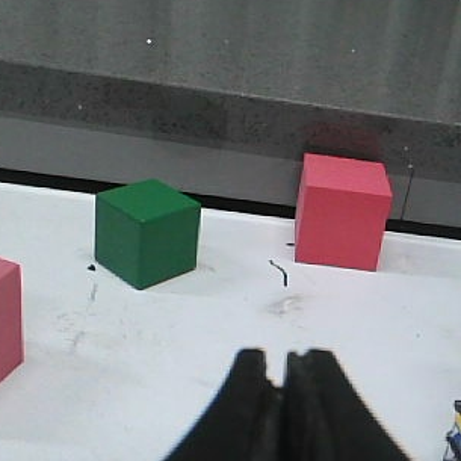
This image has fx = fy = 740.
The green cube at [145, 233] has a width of 0.064 metres.
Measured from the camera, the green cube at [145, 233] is 0.447 metres away.
